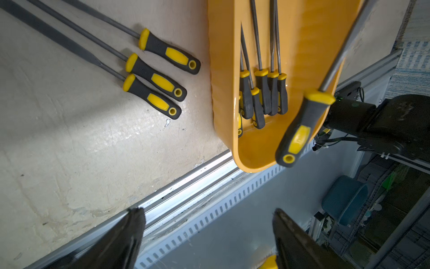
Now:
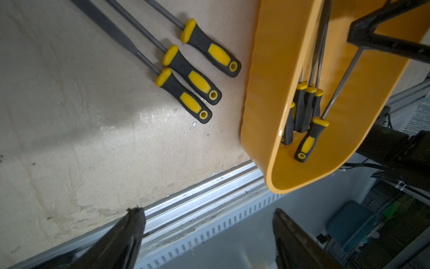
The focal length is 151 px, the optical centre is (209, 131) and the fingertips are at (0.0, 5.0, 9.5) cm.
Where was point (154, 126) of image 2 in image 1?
[129, 128]
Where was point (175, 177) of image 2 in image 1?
[159, 173]
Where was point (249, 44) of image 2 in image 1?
[206, 42]
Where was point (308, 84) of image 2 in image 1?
[270, 70]
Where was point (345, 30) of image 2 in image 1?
[297, 15]
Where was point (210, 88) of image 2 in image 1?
[173, 87]
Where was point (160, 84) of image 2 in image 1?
[126, 89]
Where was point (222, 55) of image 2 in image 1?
[179, 56]
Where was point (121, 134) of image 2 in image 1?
[100, 139]
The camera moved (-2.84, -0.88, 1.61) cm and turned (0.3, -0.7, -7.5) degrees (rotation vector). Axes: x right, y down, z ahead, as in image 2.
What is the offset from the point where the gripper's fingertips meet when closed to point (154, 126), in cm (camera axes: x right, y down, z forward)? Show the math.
Same point in image 1: (129, 128)
Lens distortion: small
Corrected for the turn = (129, 128) rotated by (-0.3, 0.7, 7.5) degrees = (132, 119)
Parallax in x = 132 - 154 = -22 px
Pixels from centre = 132 - 209 = -77 px
Depth = (focal length × move right - pixels from centre × move ahead) / parallax = (151 × (-2.84) - (-77) × 1.61) / (-22) = (-428.84 - (-123.97)) / (-22) = -304.87 / (-22) = 13.9 cm
Right of the camera = (x - centre x) × depth / focal length = (154 - 209) × 13.9 / 151 = -5.1 cm
Down from the camera = (y - centre y) × depth / focal length = (126 - 131) × 13.9 / 151 = -0.5 cm
From the fingertips = (right, down, depth) - fingertips = (-5.1, -0.5, 13.9) - (0.0, 5.0, 9.5) = (-5.1, -5.5, 4.4) cm
Between the fingers? no
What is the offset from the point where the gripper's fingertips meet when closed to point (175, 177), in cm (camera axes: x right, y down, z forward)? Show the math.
Same point in image 1: (159, 173)
Lens distortion: small
Corrected for the turn = (159, 173) rotated by (-0.3, 0.7, 7.5) degrees = (156, 167)
Parallax in x = 156 - 175 = -19 px
Pixels from centre = 156 - 209 = -53 px
Depth = (focal length × move right - pixels from centre × move ahead) / parallax = (151 × (-2.84) - (-53) × 1.61) / (-19) = (-428.84 - (-85.33)) / (-19) = -343.51 / (-19) = 18.1 cm
Right of the camera ≈ -4.1 cm
Down from the camera ≈ 5.2 cm
From the fingertips = (right, down, depth) - fingertips = (-4.1, 5.2, 18.1) - (0.0, 5.0, 9.5) = (-4.1, 0.2, 8.6) cm
Between the fingers? no
